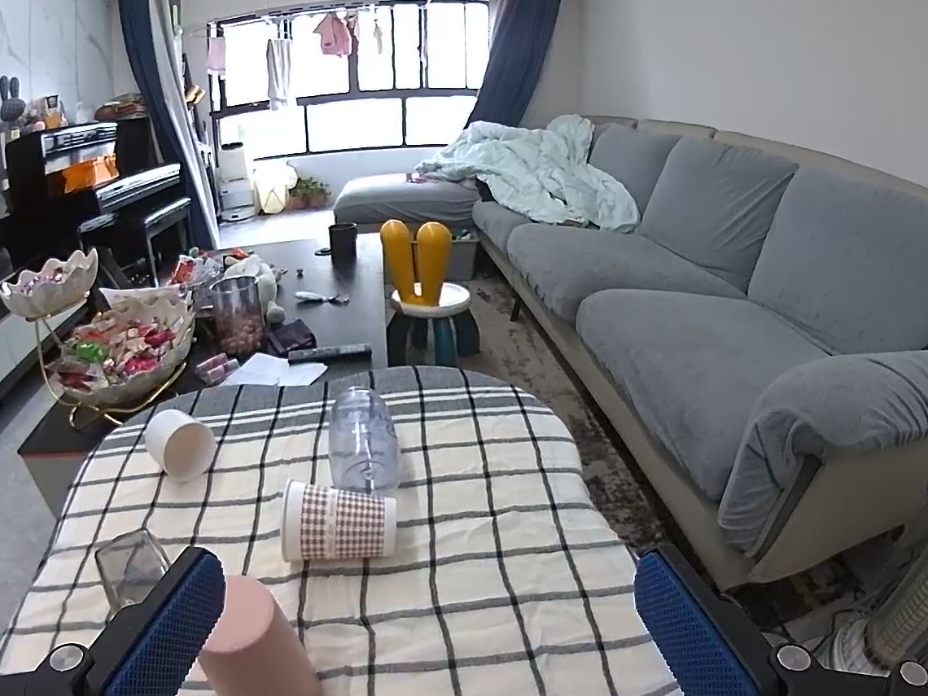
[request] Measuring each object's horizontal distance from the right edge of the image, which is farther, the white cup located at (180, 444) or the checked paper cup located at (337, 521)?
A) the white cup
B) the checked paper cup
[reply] A) the white cup
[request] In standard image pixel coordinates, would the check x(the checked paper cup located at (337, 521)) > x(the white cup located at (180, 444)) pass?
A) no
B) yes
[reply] B) yes
